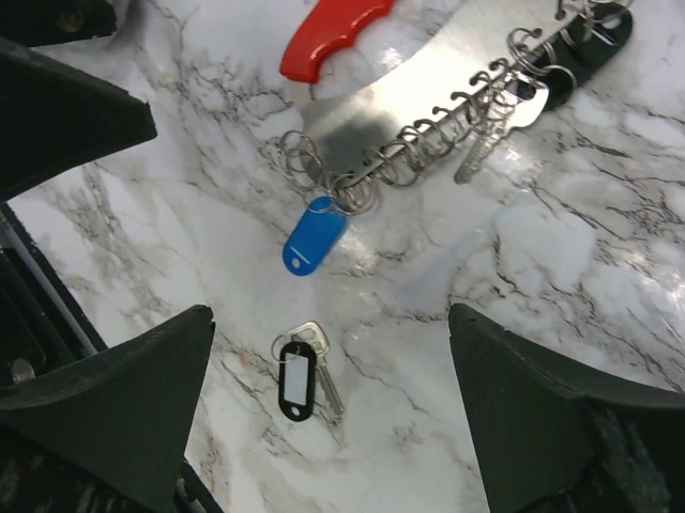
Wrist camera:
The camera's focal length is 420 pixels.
> Work out how far the spot at pixel (198, 197) is from the camera's viewpoint.
26.1 cm.
> Compare the depth of the spot at pixel (621, 250) and the loose key at pixel (299, 376). Which is farther?
The loose key at pixel (299, 376).
> Depth of the spot at pixel (322, 96) from the viewer?
22.1 cm.
